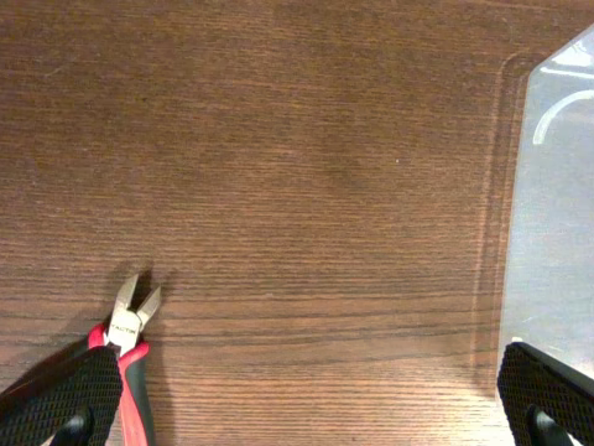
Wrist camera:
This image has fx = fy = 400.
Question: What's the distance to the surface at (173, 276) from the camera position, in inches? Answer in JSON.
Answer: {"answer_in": 7.1}

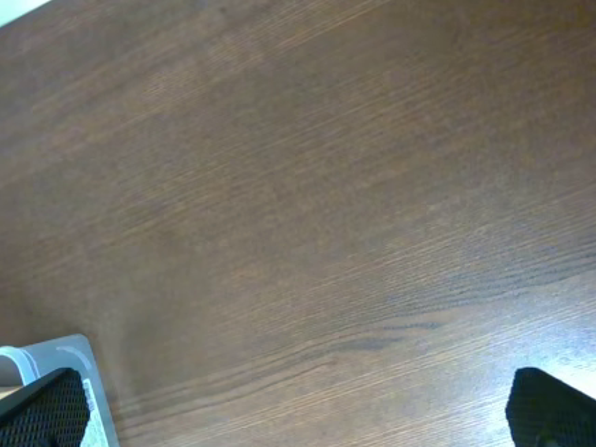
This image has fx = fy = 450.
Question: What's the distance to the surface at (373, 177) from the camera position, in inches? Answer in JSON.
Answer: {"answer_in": 15.4}

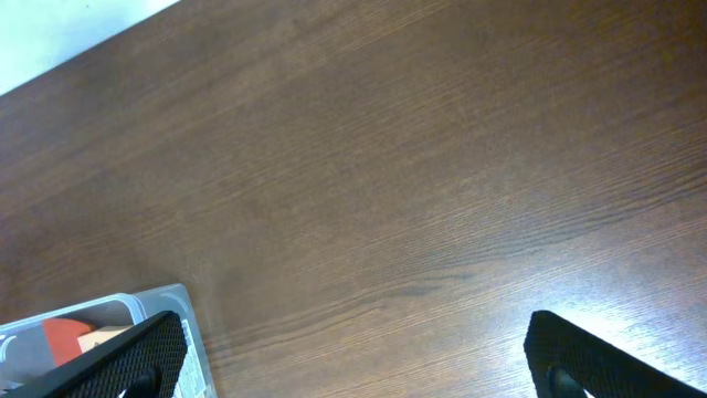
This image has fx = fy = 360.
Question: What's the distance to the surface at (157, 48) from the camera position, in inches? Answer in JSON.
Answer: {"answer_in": 17.1}

